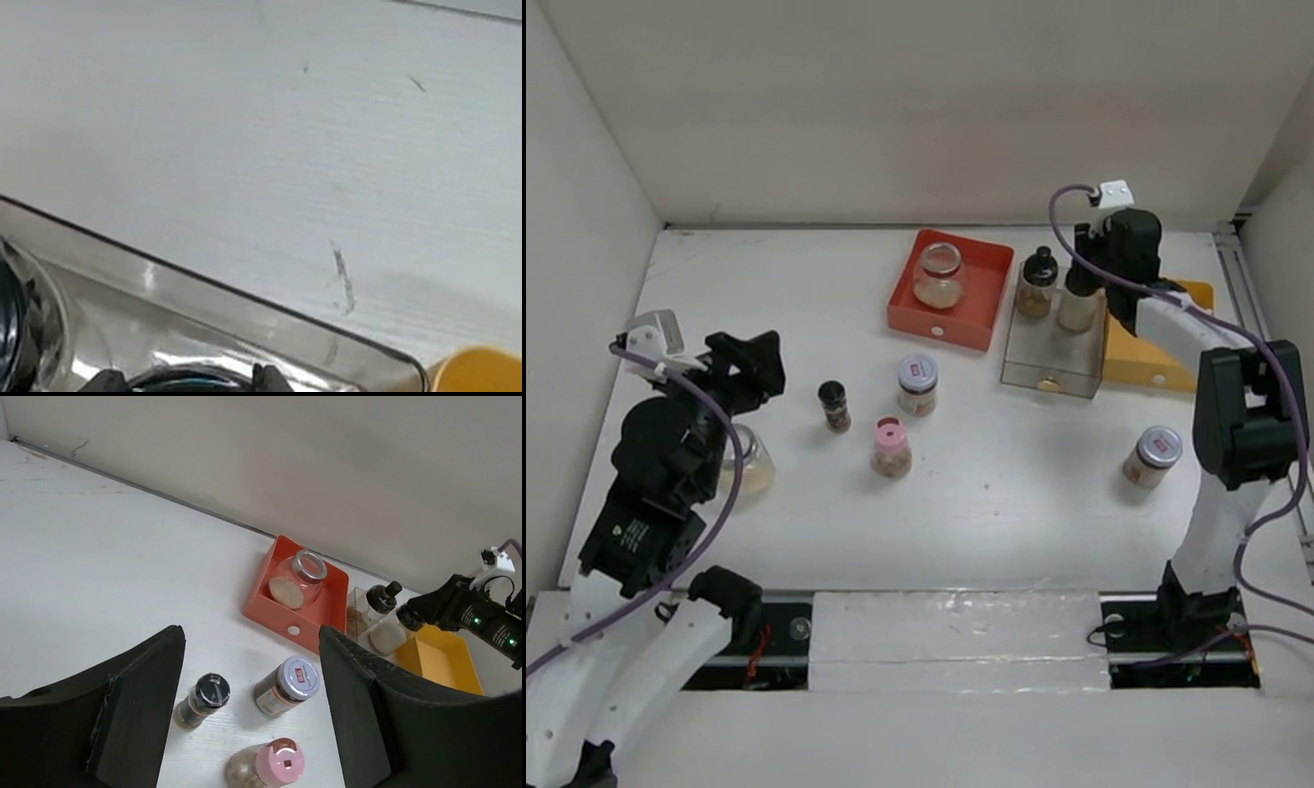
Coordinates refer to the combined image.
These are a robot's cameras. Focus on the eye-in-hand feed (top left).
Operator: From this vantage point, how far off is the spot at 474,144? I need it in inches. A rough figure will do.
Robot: Approximately 12 inches
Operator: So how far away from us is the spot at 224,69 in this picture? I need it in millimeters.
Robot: Approximately 313 millimeters
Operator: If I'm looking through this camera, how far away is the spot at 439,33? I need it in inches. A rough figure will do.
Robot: Approximately 13 inches
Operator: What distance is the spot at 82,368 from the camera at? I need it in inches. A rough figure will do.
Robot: Approximately 10 inches
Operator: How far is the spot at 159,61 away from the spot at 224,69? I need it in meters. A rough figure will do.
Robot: Approximately 0.03 meters
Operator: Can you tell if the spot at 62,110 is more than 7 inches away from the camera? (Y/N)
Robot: Y
